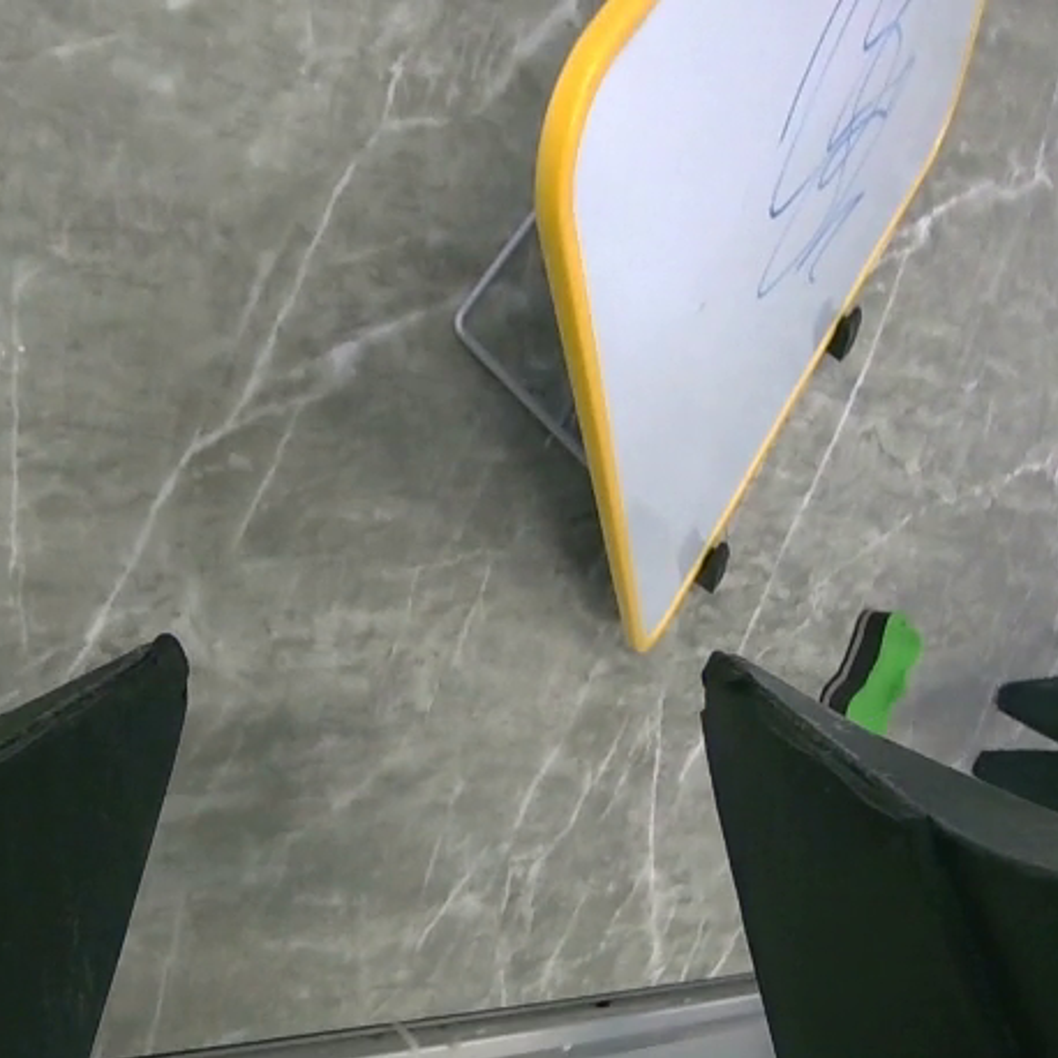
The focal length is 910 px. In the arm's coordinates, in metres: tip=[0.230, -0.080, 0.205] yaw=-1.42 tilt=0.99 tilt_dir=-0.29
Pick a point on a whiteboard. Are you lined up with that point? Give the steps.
Whiteboard: at (740, 148)
Going straight down, the gripper lands at: (160, 595)
Error right in the image ≈ 0.113 m
Error up in the image ≈ 0.126 m
Image right, in the arm's axes = (cos(yaw), sin(yaw)) = (cos(-1.42), sin(-1.42)) = (0.150, -0.989)
Image up, in the arm's axes = (-sin(yaw), cos(yaw)) = (0.989, 0.150)
Move = error right × image right + error up × image up = 0.113 × (0.150, -0.989) + 0.126 × (0.989, 0.150) = (0.142, -0.093) m
New position = tip + move = (0.230, -0.080) + (0.142, -0.093) = (0.372, -0.173) m
Distance to move = √(0.142² + (-0.093)²) = 0.170 m
Lined up (within 0.02 m)? 0.170 ≥ 0.02, so no
